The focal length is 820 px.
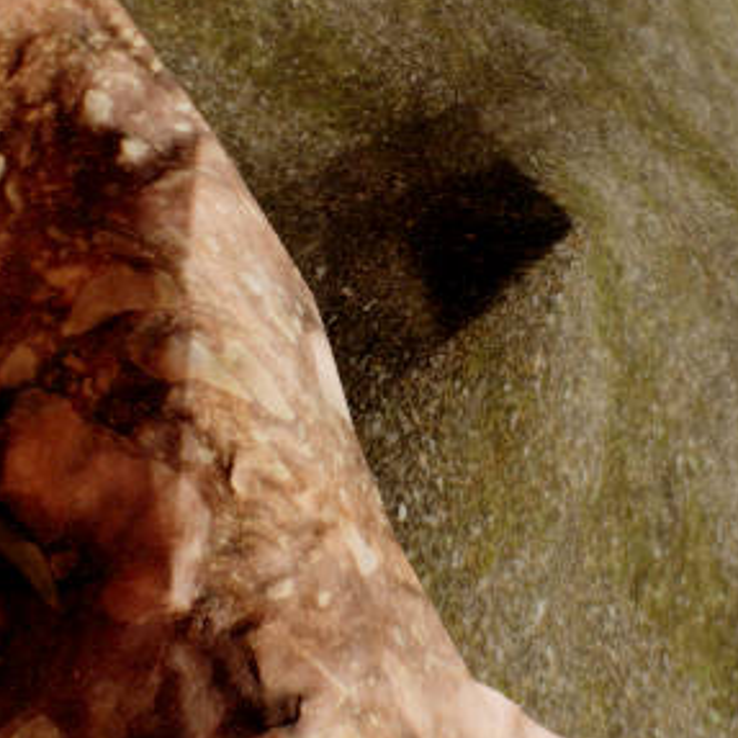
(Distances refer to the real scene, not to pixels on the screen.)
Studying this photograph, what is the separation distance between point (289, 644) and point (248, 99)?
200 inches

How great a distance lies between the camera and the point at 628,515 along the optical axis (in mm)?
7426

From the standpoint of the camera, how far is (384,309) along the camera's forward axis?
6.37m

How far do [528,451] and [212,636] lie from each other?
3267 mm

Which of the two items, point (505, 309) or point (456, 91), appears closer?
point (505, 309)

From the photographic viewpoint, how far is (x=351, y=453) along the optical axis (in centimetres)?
569

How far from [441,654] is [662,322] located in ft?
13.1

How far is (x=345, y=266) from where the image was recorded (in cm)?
657

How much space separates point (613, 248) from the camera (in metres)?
7.49

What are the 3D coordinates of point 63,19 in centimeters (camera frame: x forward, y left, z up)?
(548, 213, 245)

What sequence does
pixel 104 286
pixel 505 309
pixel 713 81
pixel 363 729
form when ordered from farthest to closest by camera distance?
1. pixel 713 81
2. pixel 505 309
3. pixel 104 286
4. pixel 363 729

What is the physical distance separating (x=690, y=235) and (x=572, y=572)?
3.97m

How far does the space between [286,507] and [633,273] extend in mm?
4761

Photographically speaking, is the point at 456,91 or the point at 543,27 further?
the point at 543,27

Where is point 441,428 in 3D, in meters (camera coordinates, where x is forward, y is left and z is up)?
(6.12, -0.53, -0.38)

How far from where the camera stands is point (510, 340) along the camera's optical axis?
638 centimetres

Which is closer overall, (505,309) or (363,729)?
(363,729)

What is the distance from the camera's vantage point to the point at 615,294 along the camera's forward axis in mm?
7447

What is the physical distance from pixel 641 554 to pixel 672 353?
1.93 meters

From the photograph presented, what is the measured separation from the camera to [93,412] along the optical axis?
4.40 meters

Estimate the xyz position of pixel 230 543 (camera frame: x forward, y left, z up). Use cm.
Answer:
(413, 65, -79)

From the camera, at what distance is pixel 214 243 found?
5.11 metres

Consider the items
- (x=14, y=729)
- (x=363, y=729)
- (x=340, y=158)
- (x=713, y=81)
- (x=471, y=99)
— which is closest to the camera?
(x=14, y=729)
